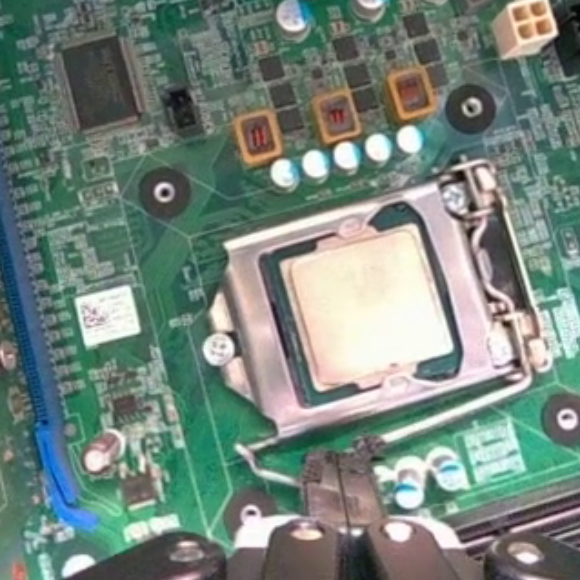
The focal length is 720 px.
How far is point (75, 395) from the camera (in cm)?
16.2
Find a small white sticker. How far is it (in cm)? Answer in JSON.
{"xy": [110, 317], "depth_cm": 16.4}
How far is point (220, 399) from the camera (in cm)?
16.3
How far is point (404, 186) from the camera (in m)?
0.17
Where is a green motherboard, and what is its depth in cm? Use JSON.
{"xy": [133, 48], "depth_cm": 17.1}
